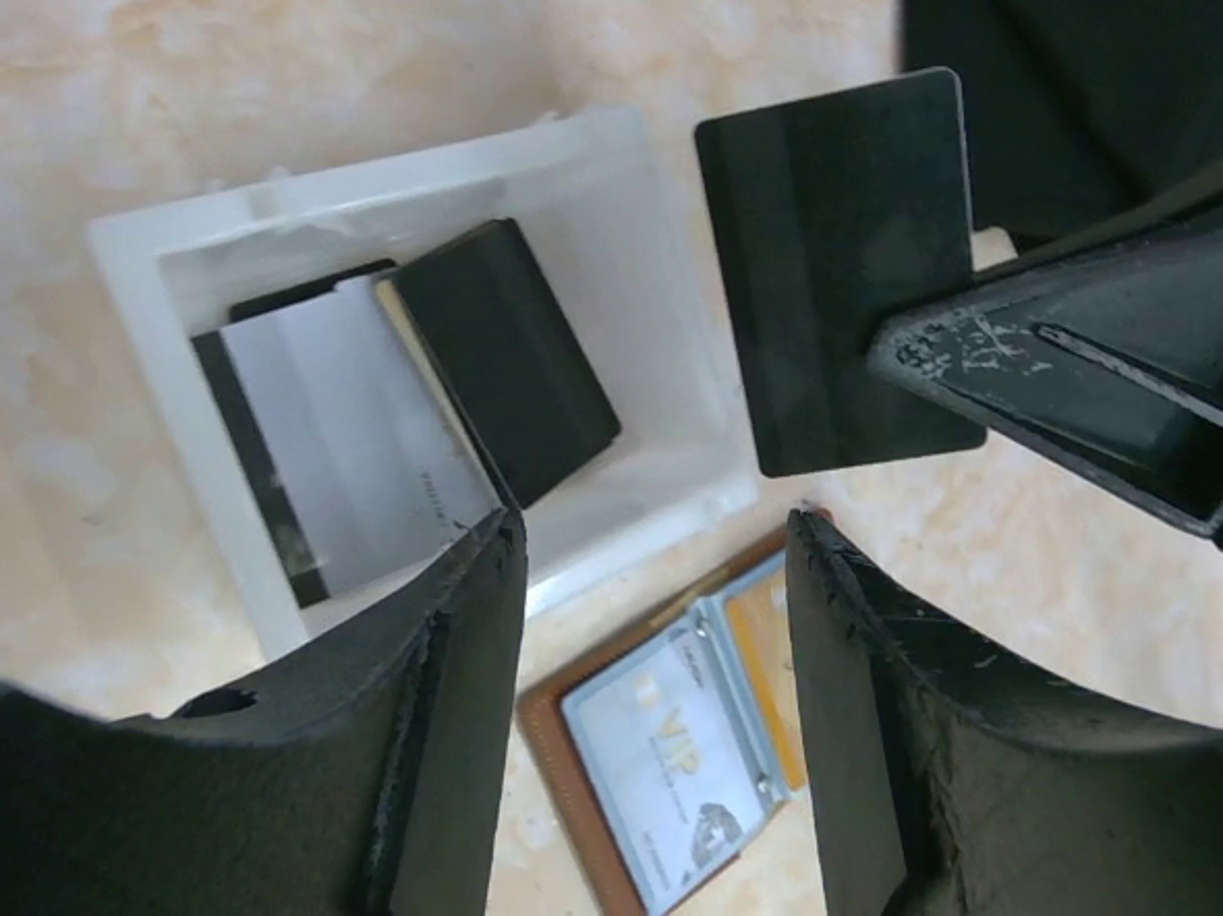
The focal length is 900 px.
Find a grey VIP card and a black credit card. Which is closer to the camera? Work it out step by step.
Grey VIP card: at (685, 730), depth ≈ 33.7 cm
Black credit card: at (840, 272), depth ≈ 19.3 cm
Comparison: 19.3 < 33.7
Closer to the camera: black credit card
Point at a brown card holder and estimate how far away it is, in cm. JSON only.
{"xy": [562, 751], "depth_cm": 31.4}
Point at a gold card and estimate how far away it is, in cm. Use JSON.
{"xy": [761, 647], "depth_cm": 35.8}
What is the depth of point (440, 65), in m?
0.30
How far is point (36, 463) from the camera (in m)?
0.24
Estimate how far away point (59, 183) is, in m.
0.24
